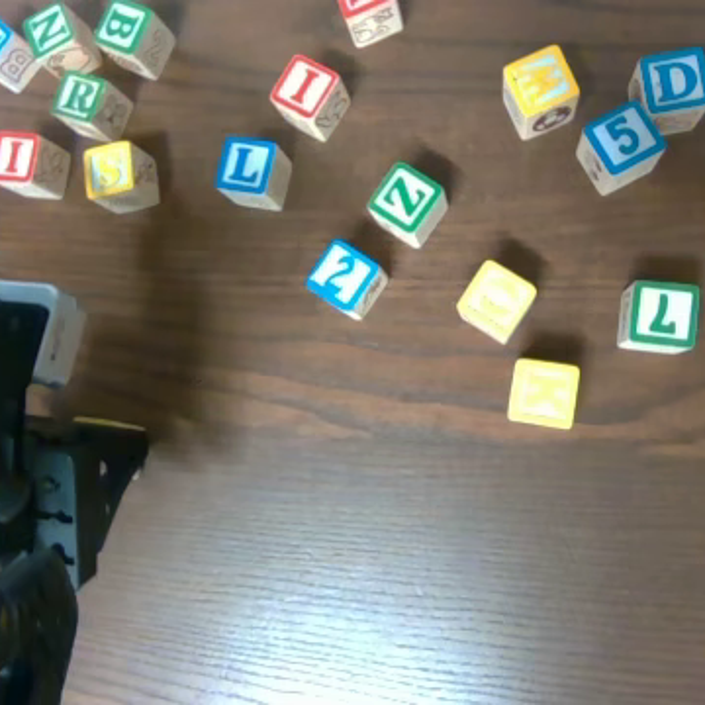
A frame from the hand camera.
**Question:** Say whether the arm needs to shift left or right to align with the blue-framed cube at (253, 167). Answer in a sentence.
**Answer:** I'm going with left.

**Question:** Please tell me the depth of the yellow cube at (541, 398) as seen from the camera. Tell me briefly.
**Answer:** About 30.7 cm from the camera.

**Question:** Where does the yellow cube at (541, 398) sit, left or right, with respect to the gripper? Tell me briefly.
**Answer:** Right.

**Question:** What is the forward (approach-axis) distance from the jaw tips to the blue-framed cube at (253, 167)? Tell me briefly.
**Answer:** Roughly 28.2 cm.

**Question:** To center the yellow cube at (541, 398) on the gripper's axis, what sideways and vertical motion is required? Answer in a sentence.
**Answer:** It's 8.1 cm to the right and 7.8 cm down.

